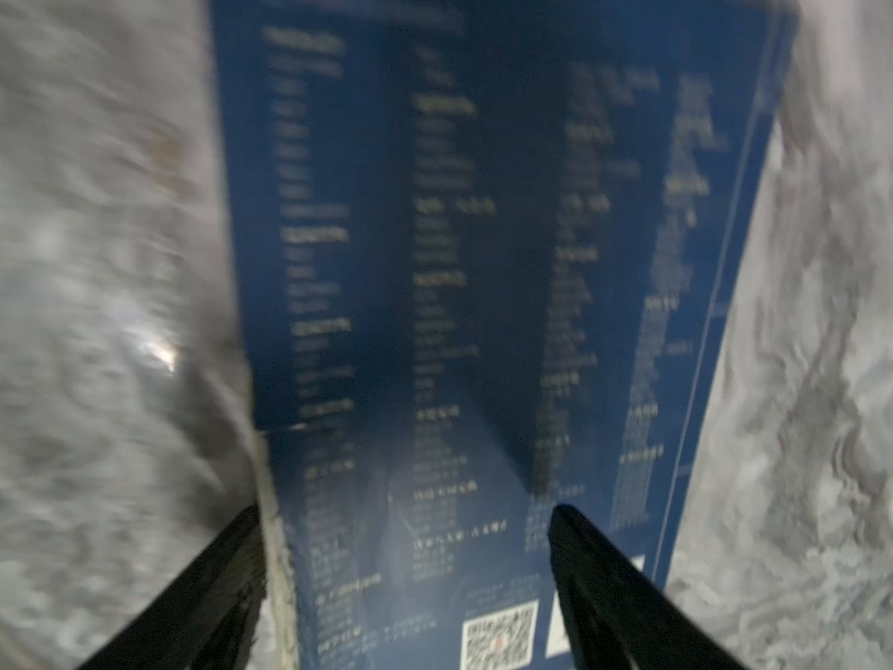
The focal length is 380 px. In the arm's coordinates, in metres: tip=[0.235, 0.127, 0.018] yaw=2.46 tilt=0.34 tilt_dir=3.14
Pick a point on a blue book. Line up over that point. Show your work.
Blue book: pixel (494, 168)
Going straight down, the gripper lands at: (411, 517)
Gap right in the picture ≈ 0.019 m
Gap up in the picture ≈ 0.083 m
Picture right, in the arm's axes = (cos(yaw), sin(yaw)) = (cos(2.46), sin(2.46)) = (-0.777, 0.630)
Picture up, in the arm's axes = (-sin(yaw), cos(yaw)) = (-0.630, -0.777)
Move = gap right × picture right + gap up × picture up = 0.019 × (-0.777, 0.630) + 0.083 × (-0.630, -0.777) = (-0.067, -0.053) m
Target = tip + move = (0.235, 0.127) + (-0.067, -0.053) = (0.168, 0.074) m
Distance to move = √((-0.067)² + (-0.053)²) = 0.085 m
Already lined up (within 0.02 m)? 0.085 ≥ 0.02, so no
